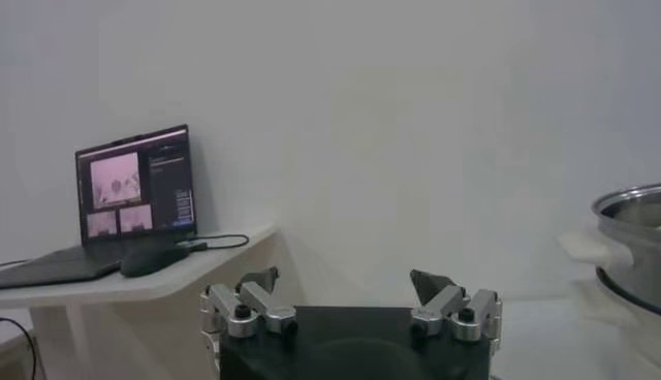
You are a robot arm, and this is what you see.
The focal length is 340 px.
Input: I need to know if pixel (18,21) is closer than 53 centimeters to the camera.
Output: no
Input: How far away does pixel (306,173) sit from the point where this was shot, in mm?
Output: 736 millimeters
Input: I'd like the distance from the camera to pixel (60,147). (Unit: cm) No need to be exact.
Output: 93 centimeters
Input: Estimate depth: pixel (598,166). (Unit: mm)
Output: 583 millimeters
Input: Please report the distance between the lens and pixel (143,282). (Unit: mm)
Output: 474 millimeters
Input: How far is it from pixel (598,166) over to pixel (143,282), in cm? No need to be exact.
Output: 76 centimeters
